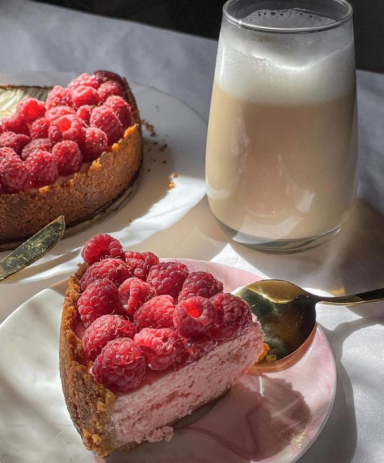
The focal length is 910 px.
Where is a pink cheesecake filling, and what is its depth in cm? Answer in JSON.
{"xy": [183, 390], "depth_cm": 41.3}
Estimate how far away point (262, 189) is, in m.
0.48
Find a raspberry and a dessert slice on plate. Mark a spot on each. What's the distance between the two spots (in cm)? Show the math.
Raspberry: at (120, 365), depth: about 38.0 cm
Dessert slice on plate: at (147, 344), depth: about 38.9 cm
Offset in the image plane: about 1.3 cm
Depth offset = 38.9 - 38.0 = 0.9 cm
Distance = sqrt(offset in the image plane^2 + depth offset^2) = sqrt(1.3^2 + 0.9^2) = 1.6 cm
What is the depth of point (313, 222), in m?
0.49
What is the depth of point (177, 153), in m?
0.59
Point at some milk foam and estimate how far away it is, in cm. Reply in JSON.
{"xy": [286, 59], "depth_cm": 43.9}
